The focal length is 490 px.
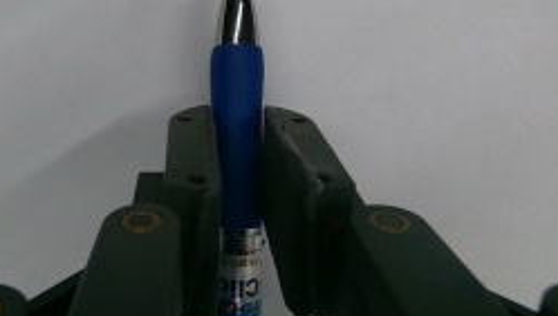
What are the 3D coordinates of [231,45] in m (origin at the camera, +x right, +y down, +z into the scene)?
(-0.010, -0.023, 0.097)

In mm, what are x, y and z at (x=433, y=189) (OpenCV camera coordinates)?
(39, 8, 132)

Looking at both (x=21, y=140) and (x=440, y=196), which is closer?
(x=21, y=140)

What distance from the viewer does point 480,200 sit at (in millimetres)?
135

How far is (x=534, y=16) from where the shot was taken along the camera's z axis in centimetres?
13.9

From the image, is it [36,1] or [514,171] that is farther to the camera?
[514,171]

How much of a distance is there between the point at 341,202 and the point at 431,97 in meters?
0.07

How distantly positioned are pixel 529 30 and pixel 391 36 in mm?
38

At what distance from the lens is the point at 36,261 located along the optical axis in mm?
109

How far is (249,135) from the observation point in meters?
0.10

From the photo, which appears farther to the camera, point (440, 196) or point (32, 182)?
point (440, 196)

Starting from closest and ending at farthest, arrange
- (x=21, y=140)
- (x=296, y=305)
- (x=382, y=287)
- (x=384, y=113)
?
(x=382, y=287) < (x=296, y=305) < (x=21, y=140) < (x=384, y=113)

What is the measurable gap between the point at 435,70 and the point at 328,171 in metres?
0.07

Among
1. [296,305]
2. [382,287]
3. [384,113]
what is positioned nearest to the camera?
[382,287]

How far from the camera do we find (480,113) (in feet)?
0.44

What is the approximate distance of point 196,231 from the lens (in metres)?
0.08

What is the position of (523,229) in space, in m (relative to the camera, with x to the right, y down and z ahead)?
(0.062, 0.018, 0.137)

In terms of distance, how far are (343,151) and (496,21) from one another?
0.178 feet

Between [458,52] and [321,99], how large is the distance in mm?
39

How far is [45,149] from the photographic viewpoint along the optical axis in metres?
0.11

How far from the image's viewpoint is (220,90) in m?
0.10

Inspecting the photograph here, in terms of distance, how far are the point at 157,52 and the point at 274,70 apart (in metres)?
0.03

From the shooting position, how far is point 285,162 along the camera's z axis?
0.286 ft
